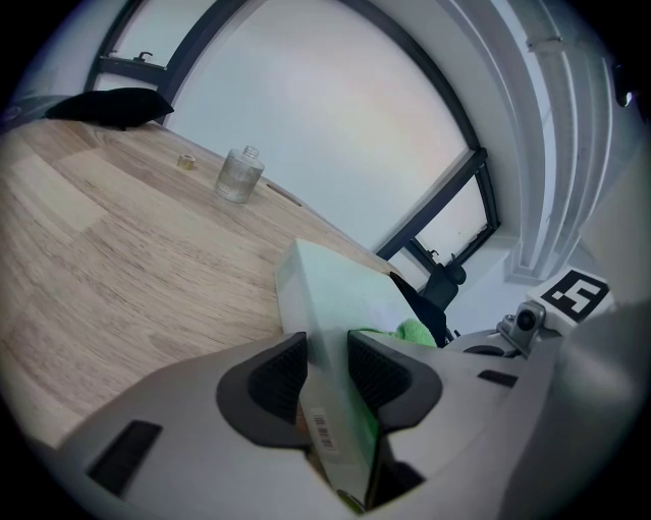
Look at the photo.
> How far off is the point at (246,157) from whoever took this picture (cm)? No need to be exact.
Around 20 centimeters.
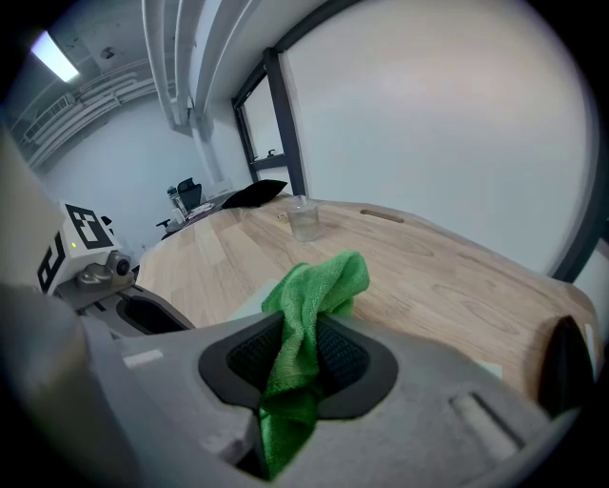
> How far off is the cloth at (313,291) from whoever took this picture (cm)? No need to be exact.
Around 10 centimeters.
